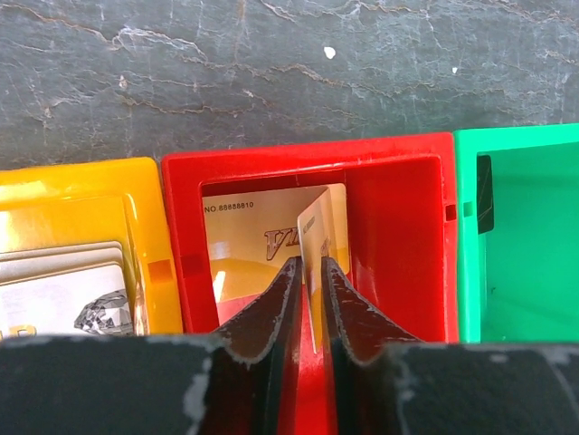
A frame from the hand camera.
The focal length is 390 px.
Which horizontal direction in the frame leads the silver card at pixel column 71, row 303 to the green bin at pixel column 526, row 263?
Right.
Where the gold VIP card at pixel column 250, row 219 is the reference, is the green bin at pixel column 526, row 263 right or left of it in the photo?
Right.
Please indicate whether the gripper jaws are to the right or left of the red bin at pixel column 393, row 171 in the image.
Left.
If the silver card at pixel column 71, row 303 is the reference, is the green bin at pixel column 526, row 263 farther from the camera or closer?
Farther.
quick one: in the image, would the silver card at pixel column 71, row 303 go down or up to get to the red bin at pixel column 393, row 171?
Up.
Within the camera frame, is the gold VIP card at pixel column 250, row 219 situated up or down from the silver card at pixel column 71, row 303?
Up.
